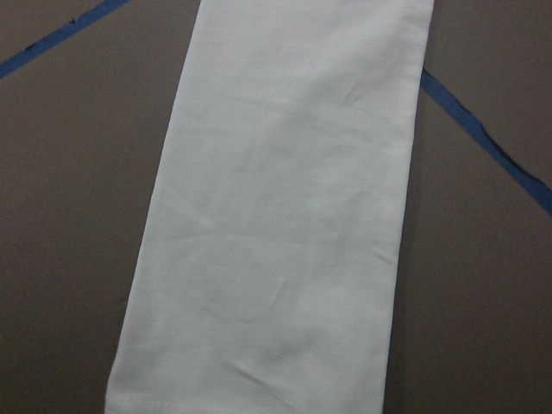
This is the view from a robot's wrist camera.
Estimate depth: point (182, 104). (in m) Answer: 0.217
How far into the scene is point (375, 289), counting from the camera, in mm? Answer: 182
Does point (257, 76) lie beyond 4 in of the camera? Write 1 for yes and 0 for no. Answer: 1
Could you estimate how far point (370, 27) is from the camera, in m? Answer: 0.219
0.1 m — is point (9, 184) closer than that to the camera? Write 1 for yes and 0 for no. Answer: 0
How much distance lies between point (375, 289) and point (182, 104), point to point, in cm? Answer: 13.8
